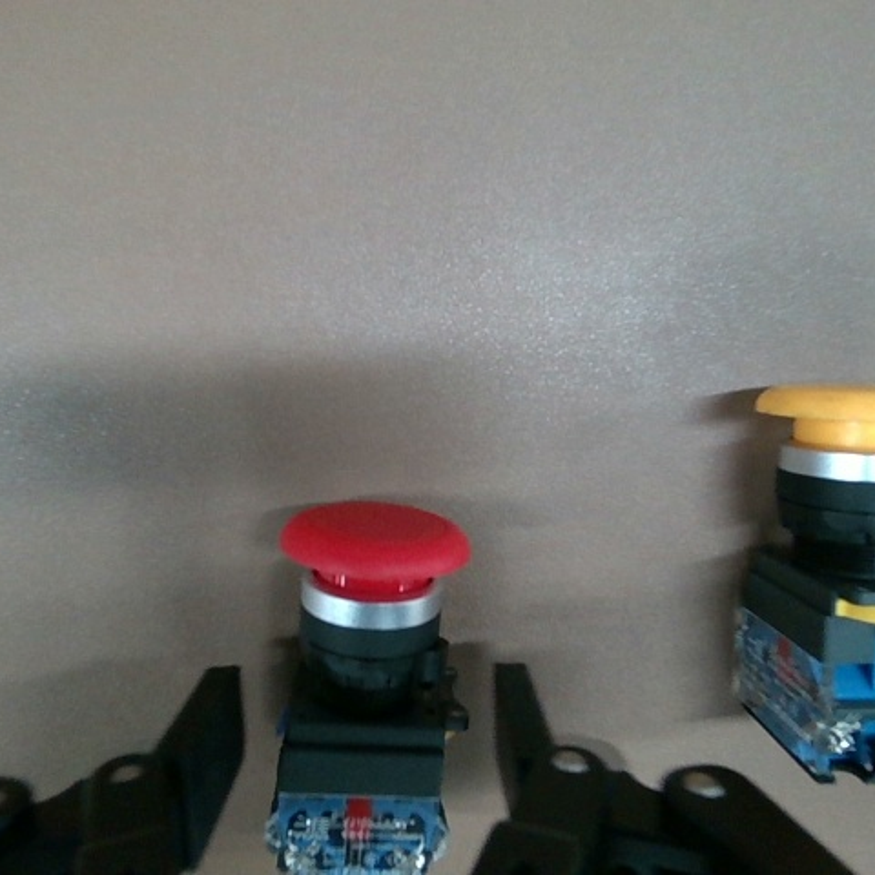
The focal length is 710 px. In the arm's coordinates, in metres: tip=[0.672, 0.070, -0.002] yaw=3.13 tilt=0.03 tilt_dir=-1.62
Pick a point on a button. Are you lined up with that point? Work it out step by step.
Button: at (369, 684)
Going straight down, the gripper lands at: (366, 697)
Gap right in the image ≈ 0.002 m
Gap up in the image ≈ 0.013 m
Image right, in the arm's axes = (cos(yaw), sin(yaw)) = (cos(3.13), sin(3.13)) = (-1.000, 0.012)
Image up, in the arm's axes = (-sin(yaw), cos(yaw)) = (-0.012, -1.000)
Move = gap right × image right + gap up × image up = 0.002 × (-1.000, 0.012) + 0.013 × (-0.012, -1.000) = (-0.002, -0.013) m
Target = tip + move = (0.672, 0.070) + (-0.002, -0.013) = (0.670, 0.057) m
Distance to move = √((-0.002)² + (-0.013)²) = 0.013 m
Lined up (within 0.02 m)? 0.013 < 0.02, so yes
